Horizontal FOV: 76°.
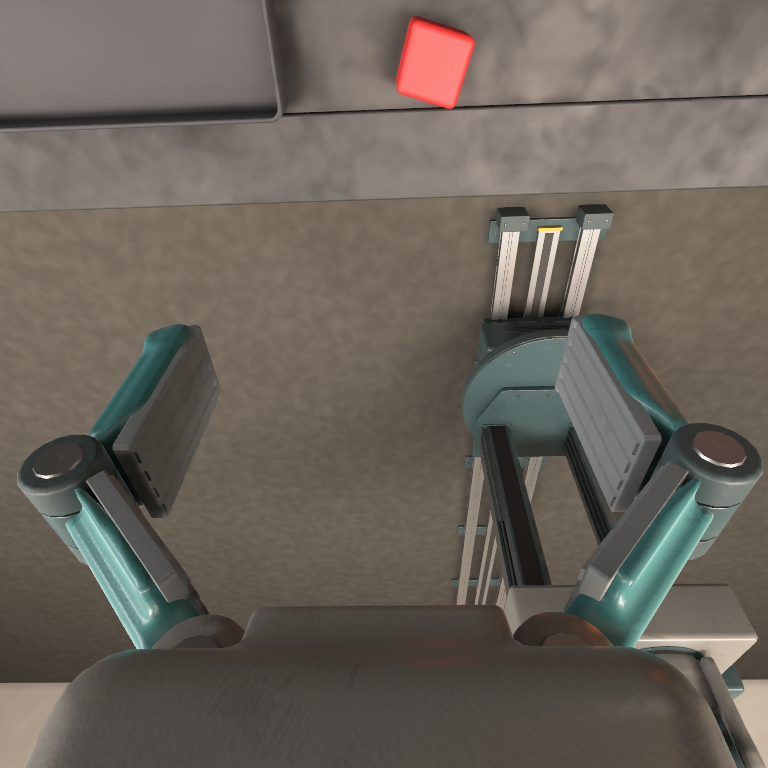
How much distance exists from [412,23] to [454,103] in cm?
4.8

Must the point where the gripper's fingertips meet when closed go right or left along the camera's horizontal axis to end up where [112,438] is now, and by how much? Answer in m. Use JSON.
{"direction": "left", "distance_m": 0.056}

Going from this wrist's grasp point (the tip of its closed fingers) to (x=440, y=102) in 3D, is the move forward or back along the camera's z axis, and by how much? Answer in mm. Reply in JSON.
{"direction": "forward", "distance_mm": 162}

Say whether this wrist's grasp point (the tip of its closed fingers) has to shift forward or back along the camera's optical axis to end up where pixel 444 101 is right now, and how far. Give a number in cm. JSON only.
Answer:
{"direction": "forward", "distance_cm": 16.1}

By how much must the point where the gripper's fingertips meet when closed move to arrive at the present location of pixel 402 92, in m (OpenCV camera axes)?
(0.011, -0.167, 0.159)

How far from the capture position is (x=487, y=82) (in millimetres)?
324

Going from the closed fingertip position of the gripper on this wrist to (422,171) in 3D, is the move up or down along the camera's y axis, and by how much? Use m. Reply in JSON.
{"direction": "up", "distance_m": 0.146}

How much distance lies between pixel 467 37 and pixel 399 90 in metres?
0.046

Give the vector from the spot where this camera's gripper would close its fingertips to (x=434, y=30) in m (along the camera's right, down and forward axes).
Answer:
(0.028, -0.190, 0.139)

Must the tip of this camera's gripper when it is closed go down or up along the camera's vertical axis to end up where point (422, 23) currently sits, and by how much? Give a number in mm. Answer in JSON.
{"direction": "up", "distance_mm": 193}

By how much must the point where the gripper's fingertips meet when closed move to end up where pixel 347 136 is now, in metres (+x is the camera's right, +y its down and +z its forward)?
(-0.026, -0.164, 0.205)

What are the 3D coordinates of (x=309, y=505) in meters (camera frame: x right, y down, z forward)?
(-0.308, 0.502, 2.029)

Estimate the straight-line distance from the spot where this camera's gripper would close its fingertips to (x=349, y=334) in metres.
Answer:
1.354

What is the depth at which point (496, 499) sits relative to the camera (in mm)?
1176

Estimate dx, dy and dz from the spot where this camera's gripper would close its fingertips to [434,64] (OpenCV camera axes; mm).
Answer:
(29, -178, 149)

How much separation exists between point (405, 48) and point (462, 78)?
37mm

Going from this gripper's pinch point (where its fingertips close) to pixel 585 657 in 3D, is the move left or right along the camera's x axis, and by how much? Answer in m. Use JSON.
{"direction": "right", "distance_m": 0.021}

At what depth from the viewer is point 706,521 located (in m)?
0.087

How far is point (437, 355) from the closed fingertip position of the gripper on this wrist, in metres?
1.402

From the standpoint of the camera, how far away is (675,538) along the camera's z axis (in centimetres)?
8.4
